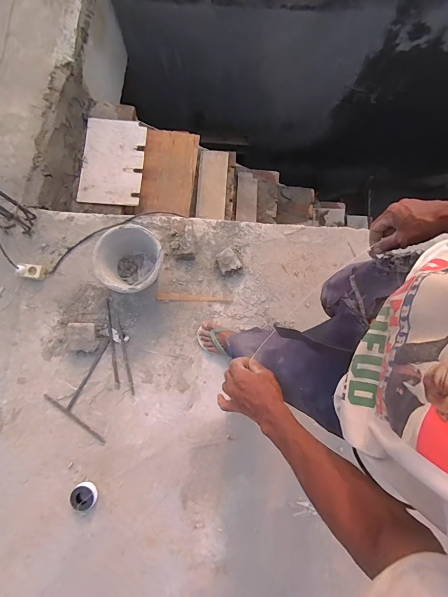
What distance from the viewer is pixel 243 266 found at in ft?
4.610

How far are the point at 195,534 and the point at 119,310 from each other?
87.4 cm

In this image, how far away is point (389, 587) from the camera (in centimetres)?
24.5

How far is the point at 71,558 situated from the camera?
4.024 ft

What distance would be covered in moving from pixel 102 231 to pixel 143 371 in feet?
2.001

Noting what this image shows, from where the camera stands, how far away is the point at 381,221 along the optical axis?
596 mm

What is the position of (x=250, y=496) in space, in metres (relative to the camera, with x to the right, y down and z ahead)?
(0.097, 0.724, 1.247)

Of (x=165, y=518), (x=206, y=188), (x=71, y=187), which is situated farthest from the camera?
(x=206, y=188)

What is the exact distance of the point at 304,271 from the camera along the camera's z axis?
4.637 feet

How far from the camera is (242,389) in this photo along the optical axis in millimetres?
599

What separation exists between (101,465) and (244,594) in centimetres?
78.3

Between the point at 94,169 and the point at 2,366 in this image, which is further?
the point at 94,169

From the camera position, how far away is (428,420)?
246 mm

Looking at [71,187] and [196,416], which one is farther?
[71,187]

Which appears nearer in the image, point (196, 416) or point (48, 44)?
point (196, 416)

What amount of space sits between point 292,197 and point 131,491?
2.084 meters

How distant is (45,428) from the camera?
1.280 m

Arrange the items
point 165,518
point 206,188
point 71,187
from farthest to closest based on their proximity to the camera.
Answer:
1. point 206,188
2. point 71,187
3. point 165,518

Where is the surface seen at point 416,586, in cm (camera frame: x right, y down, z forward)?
(12.1, 18.2, 21.5)

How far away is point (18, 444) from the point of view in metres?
1.268

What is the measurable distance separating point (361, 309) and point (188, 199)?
1542mm

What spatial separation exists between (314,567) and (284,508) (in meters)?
0.203

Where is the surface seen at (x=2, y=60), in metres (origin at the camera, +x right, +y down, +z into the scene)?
(-1.069, -1.152, 1.651)
